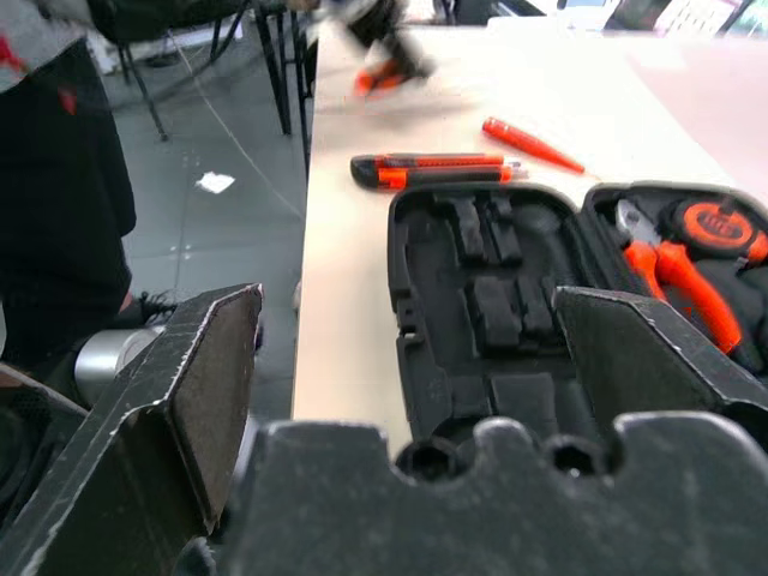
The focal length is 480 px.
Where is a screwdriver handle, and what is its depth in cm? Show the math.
Location: (676, 269)
Edges: (659, 245), (736, 348)
Size in pixels = sqrt((736 - 659)^2 + (348 - 245)^2) = 129 px
True size: about 8.0 cm
Depth = focal length * true size / size in pixels = 480 * 8.0 / 129 = 29.8 cm
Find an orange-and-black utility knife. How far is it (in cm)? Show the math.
Location: (393, 173)
Edges: (352, 172), (525, 172)
Size in pixels = 525 - 352 = 173 px
True size: about 15.1 cm
Depth = focal length * true size / size in pixels = 480 * 15.1 / 173 = 41.9 cm
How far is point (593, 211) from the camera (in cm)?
34.6
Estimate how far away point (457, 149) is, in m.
0.449
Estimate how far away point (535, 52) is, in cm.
61.5
